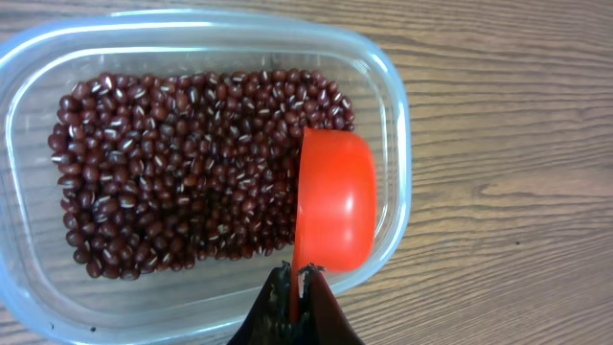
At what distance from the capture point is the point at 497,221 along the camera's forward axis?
0.28 m

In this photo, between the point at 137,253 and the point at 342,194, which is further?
the point at 137,253

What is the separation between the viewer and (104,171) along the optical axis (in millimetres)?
131

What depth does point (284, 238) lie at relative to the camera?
0.545 ft

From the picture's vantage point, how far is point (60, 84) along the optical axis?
0.14 metres

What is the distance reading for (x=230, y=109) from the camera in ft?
0.49

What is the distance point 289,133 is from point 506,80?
22.1 centimetres

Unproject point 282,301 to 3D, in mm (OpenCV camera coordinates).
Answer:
(-5, 30, 70)

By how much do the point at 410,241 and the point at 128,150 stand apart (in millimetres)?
206

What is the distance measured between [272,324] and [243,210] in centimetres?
9.7

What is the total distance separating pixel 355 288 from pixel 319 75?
0.522 feet

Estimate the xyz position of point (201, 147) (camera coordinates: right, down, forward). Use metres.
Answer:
(-0.048, -0.011, 0.145)

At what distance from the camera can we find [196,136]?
5.67 inches

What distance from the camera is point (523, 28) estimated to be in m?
0.27

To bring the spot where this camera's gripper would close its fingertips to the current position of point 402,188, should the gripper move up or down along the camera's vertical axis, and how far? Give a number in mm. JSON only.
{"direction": "up", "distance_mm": 27}

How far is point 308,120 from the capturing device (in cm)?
16.0

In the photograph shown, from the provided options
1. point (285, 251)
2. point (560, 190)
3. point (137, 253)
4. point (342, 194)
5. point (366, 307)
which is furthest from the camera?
point (560, 190)

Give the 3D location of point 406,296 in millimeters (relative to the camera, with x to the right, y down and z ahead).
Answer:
(83, 102, 252)

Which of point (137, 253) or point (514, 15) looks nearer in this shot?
point (137, 253)

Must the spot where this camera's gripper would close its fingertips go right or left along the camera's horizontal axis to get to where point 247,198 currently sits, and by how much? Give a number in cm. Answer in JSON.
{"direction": "left", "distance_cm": 2.8}

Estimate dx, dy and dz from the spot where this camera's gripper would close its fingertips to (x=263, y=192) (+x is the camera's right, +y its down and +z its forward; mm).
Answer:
(-20, -24, 63)

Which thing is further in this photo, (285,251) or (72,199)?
(285,251)

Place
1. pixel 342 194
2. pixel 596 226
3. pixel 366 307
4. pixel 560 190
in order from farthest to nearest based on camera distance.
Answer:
pixel 596 226, pixel 560 190, pixel 366 307, pixel 342 194

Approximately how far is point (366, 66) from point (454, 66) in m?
0.14

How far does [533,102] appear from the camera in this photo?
282 millimetres

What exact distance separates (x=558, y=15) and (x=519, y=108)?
9.6 centimetres

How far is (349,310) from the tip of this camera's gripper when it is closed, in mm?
157
